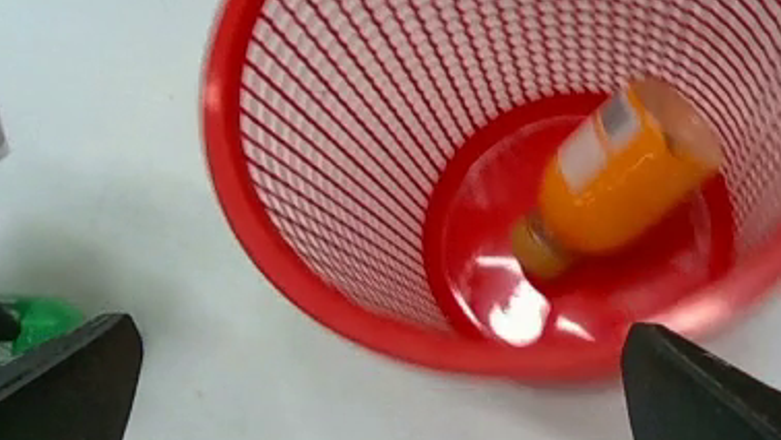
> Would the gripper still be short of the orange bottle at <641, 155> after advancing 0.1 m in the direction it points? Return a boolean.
true
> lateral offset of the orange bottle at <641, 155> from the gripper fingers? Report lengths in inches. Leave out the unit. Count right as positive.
+4.1
